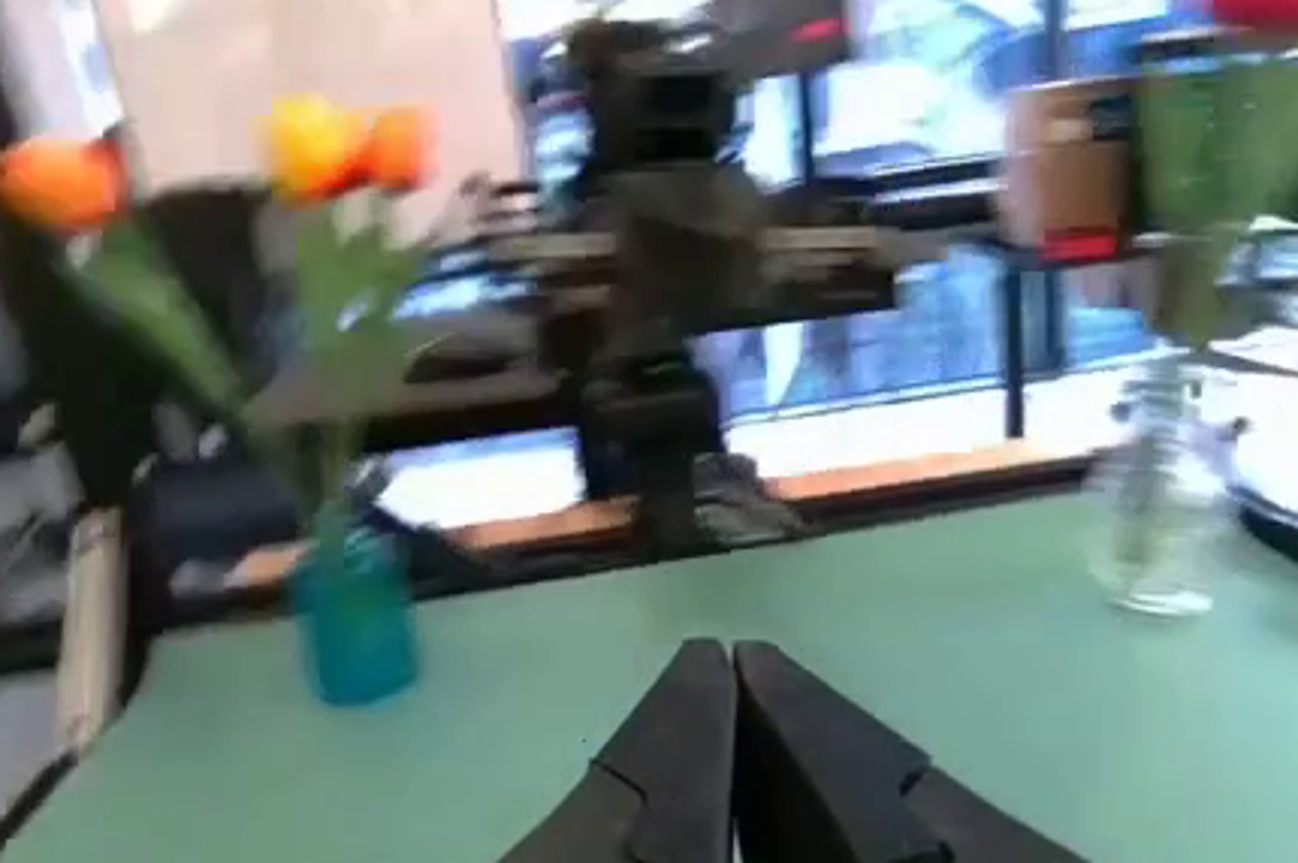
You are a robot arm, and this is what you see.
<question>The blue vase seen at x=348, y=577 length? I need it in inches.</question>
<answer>3.9</answer>
